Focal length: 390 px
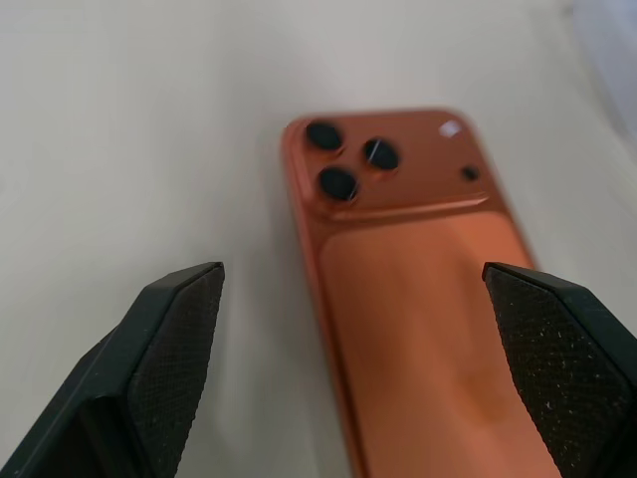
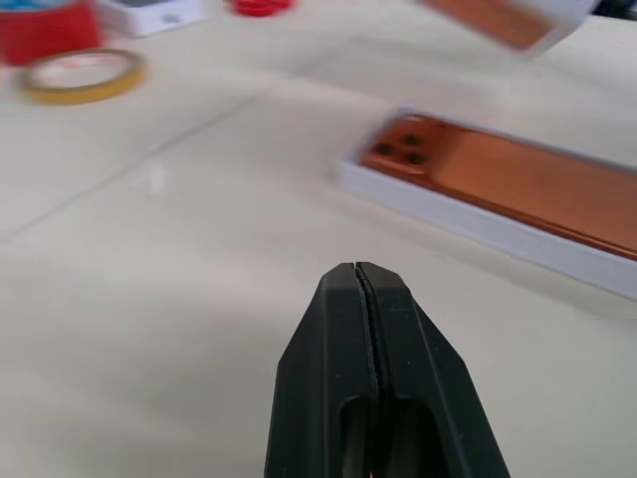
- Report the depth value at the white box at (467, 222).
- around 0.215 m
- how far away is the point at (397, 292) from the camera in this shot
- around 0.076 m
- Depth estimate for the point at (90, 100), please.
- around 0.336 m
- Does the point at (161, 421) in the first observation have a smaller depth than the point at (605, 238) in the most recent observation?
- yes
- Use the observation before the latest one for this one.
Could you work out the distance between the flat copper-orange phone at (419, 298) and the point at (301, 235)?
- around 0.037 m
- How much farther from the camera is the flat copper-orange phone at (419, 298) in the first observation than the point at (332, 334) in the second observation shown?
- 0.043 m
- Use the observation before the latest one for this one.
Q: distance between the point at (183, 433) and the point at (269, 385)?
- around 0.034 m
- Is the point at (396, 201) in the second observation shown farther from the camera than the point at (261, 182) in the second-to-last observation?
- yes
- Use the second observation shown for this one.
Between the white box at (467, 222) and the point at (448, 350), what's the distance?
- around 0.163 m
